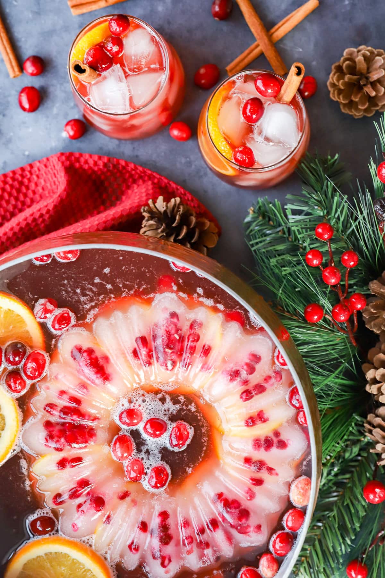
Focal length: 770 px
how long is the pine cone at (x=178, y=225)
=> Approximately 62 millimetres.
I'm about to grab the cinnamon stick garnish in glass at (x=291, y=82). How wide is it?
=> Approximately 10 millimetres.
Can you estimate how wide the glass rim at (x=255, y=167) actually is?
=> Approximately 74 millimetres.
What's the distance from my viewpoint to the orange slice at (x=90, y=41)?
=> Approximately 588 millimetres.
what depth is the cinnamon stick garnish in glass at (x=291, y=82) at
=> Approximately 543 millimetres.
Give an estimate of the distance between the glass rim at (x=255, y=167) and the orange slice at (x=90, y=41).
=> Approximately 160 millimetres.
